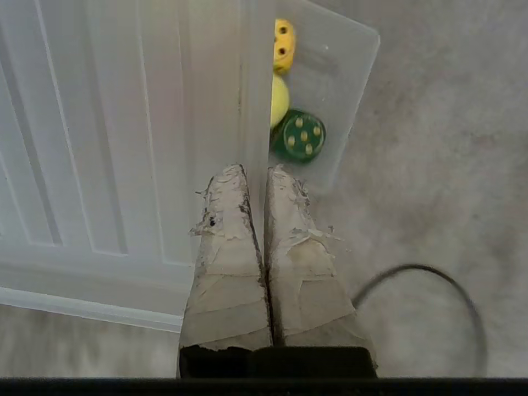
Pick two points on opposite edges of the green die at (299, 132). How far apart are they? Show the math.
Physical span ≈ 6.1 cm
Edges: (288, 159), (308, 113)
Apparent span = √((308 − 288)² + (159 − 113)²) = 50 px
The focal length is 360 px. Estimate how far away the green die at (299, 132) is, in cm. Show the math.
Depth = focal length × physical span ÷ apparent span = 360 × 6.1 ÷ 50 = 43.9 cm
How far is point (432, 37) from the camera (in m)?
0.483
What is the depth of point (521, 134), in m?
0.510
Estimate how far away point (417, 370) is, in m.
0.500
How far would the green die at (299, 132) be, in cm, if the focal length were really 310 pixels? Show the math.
Depth = focal length × physical span ÷ apparent span = 310 × 6.1 ÷ 50 = 37.8 cm
